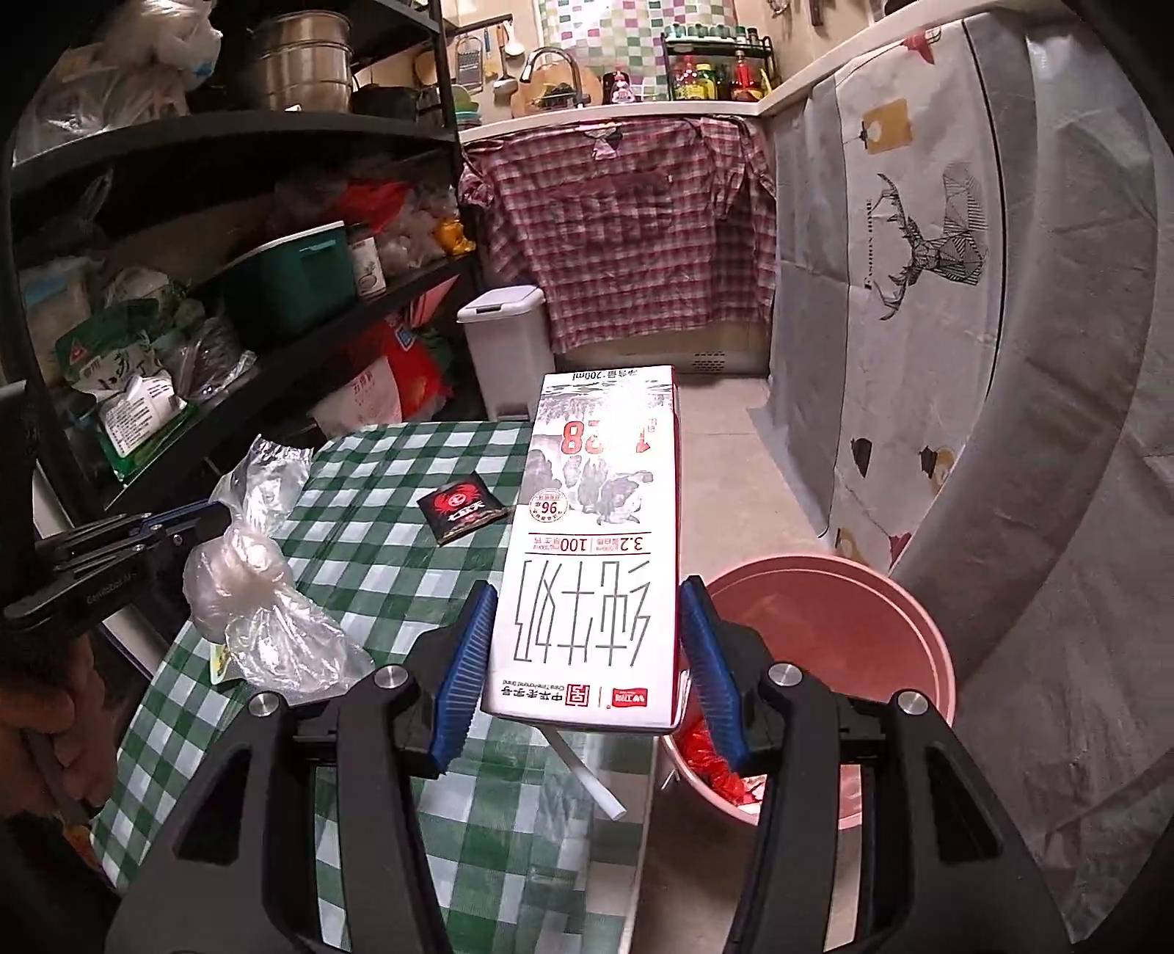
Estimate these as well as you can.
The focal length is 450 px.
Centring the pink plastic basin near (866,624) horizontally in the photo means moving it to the left.
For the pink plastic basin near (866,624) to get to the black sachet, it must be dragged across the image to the left.
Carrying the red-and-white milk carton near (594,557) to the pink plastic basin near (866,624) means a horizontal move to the right in the frame.
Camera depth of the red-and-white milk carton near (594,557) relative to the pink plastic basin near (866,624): closer.
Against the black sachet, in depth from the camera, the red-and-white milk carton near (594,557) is closer.
